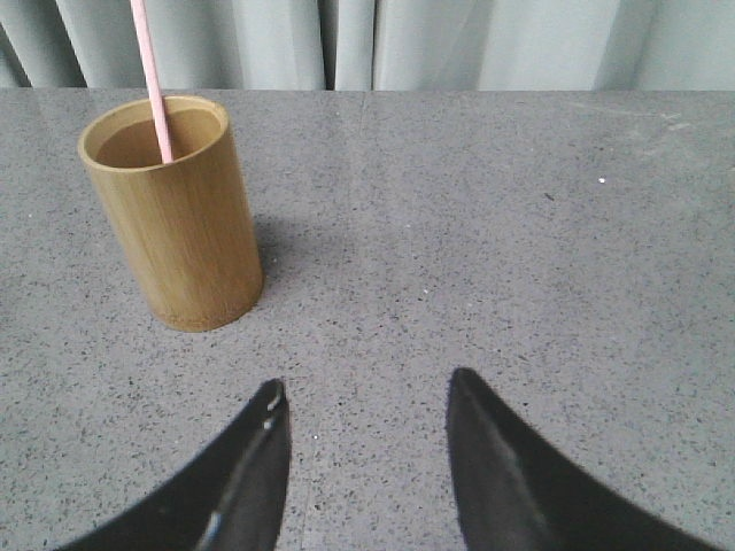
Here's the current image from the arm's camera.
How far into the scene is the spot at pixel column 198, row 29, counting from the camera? 609 mm.
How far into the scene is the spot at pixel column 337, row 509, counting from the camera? 288 mm.
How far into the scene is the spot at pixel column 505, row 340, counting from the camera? 364 mm.
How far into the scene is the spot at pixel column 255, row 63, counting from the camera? 627 mm.
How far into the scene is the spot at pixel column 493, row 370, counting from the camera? 347 mm.
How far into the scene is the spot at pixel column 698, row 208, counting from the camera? 458 mm.
